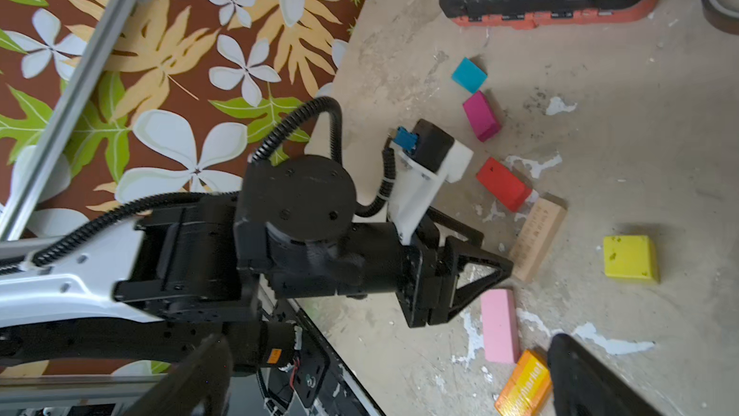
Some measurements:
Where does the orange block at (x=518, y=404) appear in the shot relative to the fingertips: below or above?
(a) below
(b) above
a
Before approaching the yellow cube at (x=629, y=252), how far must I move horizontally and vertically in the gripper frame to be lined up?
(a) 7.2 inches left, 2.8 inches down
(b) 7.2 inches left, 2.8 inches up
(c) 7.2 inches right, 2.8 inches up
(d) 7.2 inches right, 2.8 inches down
d
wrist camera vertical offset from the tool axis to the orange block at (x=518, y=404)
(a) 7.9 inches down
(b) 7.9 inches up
a
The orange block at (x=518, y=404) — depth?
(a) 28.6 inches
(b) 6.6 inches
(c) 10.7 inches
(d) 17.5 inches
c
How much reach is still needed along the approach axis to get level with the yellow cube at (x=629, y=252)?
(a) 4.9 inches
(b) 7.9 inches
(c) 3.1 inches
a
